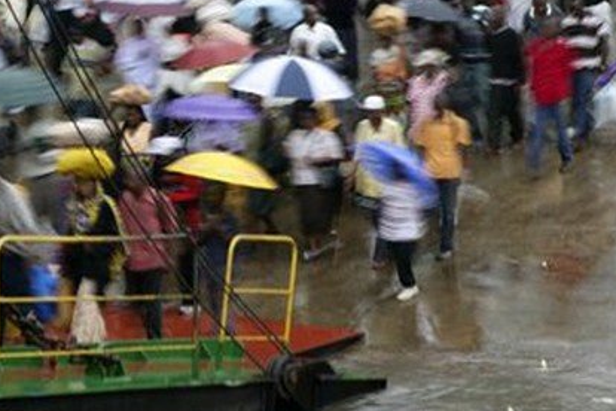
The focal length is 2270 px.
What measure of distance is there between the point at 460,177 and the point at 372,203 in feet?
2.97

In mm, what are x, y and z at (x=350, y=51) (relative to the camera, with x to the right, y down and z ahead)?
(431, -1566, 23003)

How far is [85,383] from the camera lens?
13724 mm

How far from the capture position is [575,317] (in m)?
16.9

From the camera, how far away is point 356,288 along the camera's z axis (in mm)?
18060

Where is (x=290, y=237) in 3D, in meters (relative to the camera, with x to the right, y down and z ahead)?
(-0.14, 0.26, 18.20)

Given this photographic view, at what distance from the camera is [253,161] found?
60.5ft

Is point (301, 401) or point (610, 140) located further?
point (610, 140)

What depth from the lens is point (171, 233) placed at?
1574cm

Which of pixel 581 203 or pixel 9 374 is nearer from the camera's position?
pixel 9 374

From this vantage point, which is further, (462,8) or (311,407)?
(462,8)

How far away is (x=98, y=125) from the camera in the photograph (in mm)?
18005

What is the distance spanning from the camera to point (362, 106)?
1935 centimetres

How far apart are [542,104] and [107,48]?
507cm

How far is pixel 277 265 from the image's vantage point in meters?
18.7

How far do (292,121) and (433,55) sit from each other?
1.51 metres

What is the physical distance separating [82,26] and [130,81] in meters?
2.11

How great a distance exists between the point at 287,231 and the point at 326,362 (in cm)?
376

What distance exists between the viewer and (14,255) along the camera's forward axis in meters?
14.8

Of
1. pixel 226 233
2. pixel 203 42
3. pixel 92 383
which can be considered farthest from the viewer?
pixel 203 42

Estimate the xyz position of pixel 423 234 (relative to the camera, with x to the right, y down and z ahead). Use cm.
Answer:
(95, 24, 1868)

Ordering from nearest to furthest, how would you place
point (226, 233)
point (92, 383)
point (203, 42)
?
point (92, 383)
point (226, 233)
point (203, 42)

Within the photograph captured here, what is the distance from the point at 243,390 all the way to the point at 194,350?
16.5 inches
